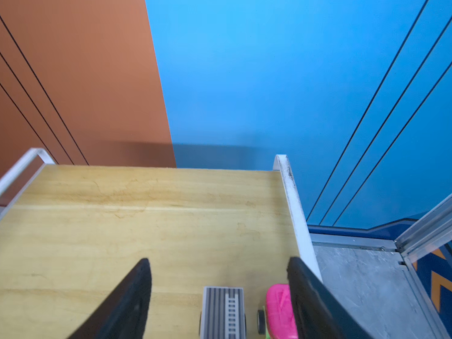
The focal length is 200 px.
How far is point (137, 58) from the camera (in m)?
0.292
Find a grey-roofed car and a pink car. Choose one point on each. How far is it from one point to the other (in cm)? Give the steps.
Grey-roofed car: pixel (224, 312), depth ≈ 12.2 cm
Pink car: pixel (278, 309), depth ≈ 12.6 cm
Difference in the image plane ≈ 3.4 cm
Depth difference = 12.6 - 12.2 = 0.4 cm
Distance = √(difference in the image plane² + depth difference²) = √(3.4² + 0.4²) = 3.4 cm
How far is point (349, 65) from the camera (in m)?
0.276
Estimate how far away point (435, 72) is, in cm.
27.5
